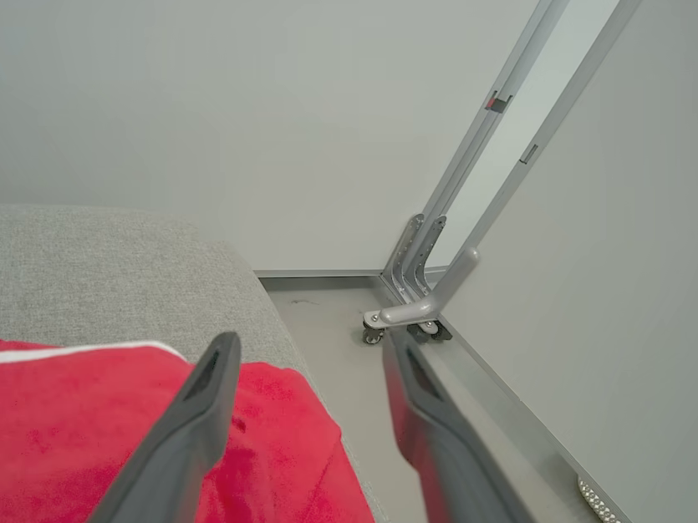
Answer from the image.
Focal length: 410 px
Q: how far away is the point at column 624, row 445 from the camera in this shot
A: Approx. 534 millimeters
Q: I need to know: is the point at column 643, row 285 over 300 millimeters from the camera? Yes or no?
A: Yes
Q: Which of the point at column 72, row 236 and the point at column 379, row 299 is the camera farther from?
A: The point at column 379, row 299
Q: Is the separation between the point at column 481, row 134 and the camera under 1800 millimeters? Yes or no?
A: Yes
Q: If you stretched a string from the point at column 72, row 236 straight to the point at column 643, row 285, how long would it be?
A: Approx. 612 millimeters
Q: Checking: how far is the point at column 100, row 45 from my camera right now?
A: Approx. 485 millimeters
